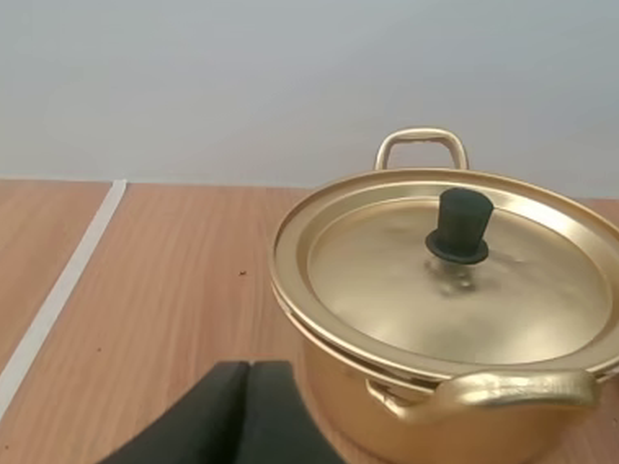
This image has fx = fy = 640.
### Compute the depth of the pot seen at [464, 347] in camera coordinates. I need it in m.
approximately 0.234 m

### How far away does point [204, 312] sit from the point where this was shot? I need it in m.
approximately 0.361 m

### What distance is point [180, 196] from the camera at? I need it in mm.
approximately 479 mm

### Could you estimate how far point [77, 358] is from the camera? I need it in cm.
approximately 32.6 cm

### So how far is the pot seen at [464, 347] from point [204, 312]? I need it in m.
approximately 0.172 m

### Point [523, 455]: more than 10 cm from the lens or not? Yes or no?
yes

